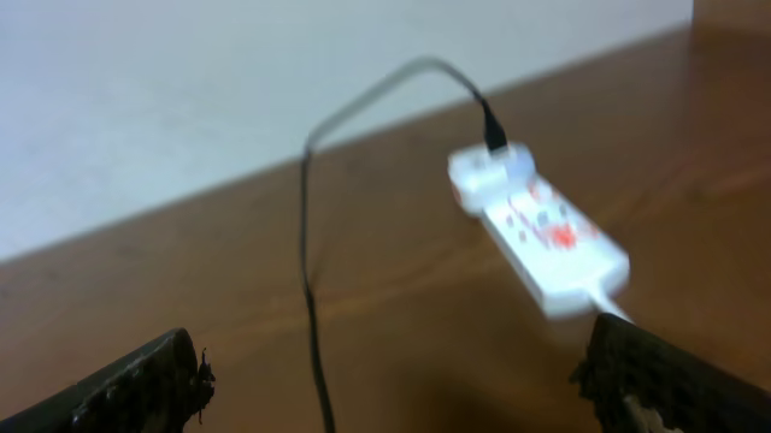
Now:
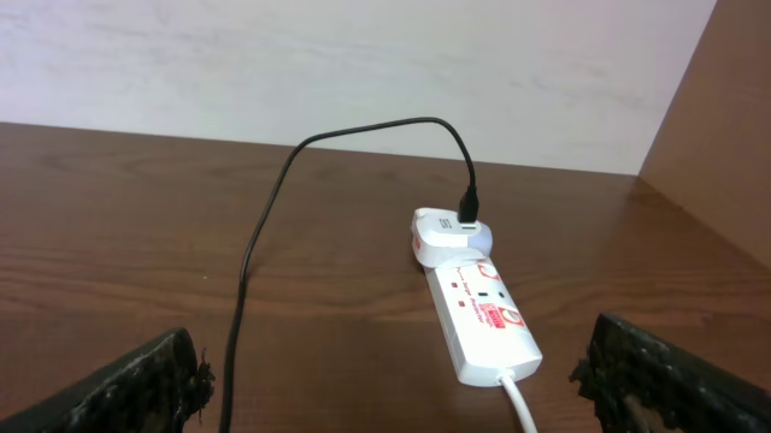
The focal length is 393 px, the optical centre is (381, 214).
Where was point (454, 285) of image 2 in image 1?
[510, 221]
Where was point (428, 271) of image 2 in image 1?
[480, 217]
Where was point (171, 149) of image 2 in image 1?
[214, 200]
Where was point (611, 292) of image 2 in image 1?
[695, 161]
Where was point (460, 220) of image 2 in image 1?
[491, 153]
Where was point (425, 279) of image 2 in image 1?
[481, 226]
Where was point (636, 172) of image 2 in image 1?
[689, 17]
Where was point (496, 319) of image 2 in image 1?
[565, 237]
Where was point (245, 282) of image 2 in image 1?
[310, 292]
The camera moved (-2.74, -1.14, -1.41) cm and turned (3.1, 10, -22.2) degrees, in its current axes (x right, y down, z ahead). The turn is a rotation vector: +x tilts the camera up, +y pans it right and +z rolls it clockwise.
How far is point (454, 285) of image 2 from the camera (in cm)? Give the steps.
In image 1: (510, 221)
Lens distortion: small
Without the rotation = (510, 221) rotated by (-3.1, -10, 22.2) degrees = (424, 275)
Disparity in x = 424 − 454 = -30 px
Pixels from centre = 424 − 381 = 43 px
Depth = (focal length × move right − pixels from centre × move ahead) ÷ disparity = (393 × (-2.74) − 43 × (-1.41)) ÷ (-30) = (-1076.82 − (-60.63)) ÷ (-30) = -1016.19 ÷ (-30) = 33.9 cm
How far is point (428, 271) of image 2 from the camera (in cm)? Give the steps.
In image 1: (480, 217)
Lens distortion: small
Without the rotation = (480, 217) rotated by (-3.1, -10, 22.2) degrees = (399, 261)
Disparity in x = 399 − 428 = -29 px
Pixels from centre = 399 − 381 = 18 px
Depth = (focal length × move right − pixels from centre × move ahead) ÷ disparity = (393 × (-2.74) − 18 × (-1.41)) ÷ (-29) = (-1076.82 − (-25.38)) ÷ (-29) = -1051.44 ÷ (-29) = 36.3 cm
